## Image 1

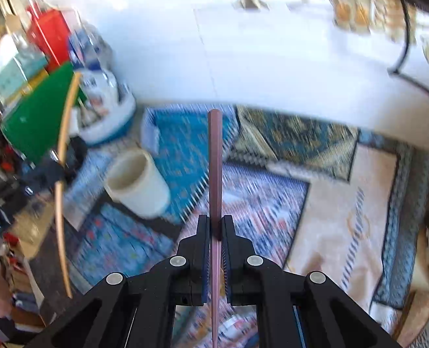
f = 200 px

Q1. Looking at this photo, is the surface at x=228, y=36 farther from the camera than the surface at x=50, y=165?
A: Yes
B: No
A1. A

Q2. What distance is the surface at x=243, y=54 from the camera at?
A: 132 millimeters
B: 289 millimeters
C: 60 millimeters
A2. B

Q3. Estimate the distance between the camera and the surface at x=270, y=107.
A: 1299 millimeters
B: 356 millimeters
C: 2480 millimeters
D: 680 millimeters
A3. B

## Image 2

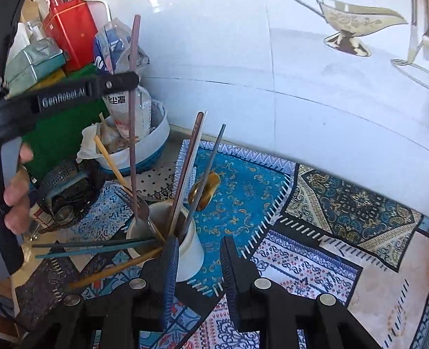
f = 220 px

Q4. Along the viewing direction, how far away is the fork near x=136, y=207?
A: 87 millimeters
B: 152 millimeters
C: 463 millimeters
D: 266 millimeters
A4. D

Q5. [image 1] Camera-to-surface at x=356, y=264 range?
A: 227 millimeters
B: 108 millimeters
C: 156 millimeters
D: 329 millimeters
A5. A

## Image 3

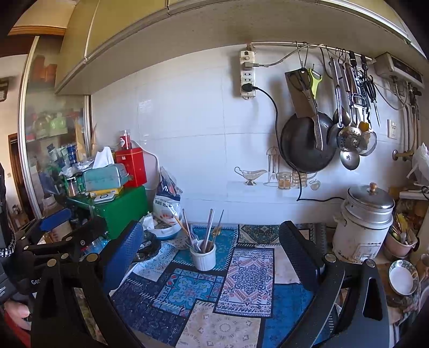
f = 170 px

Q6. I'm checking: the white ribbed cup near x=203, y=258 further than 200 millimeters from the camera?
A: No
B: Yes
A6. B

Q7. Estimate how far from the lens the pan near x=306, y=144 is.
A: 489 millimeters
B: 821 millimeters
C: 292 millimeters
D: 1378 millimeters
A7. A

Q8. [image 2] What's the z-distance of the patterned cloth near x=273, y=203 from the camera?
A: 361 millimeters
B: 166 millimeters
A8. A

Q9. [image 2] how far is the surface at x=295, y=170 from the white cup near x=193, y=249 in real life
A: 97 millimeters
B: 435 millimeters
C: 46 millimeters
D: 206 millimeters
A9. D

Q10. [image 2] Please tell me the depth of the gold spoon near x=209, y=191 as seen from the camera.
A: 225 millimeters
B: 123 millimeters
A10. A

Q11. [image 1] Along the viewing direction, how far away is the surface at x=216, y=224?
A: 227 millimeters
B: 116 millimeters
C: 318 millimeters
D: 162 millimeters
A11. B

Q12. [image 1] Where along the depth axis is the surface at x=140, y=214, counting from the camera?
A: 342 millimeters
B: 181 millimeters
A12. A

